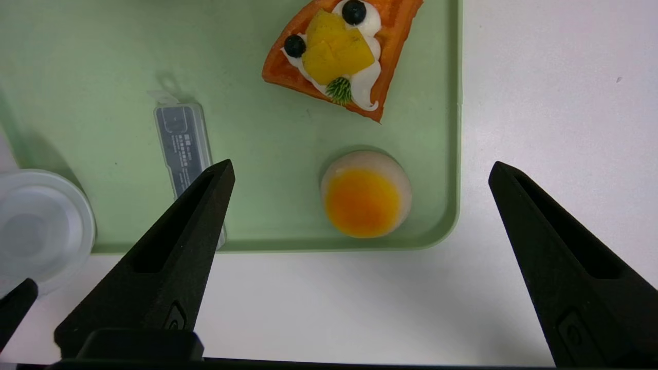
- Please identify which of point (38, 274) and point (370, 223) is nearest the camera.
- Point (370, 223).
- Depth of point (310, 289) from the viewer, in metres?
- 0.314 m.
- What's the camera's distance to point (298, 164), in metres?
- 0.270 m.
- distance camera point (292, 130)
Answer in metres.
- 0.262 m.
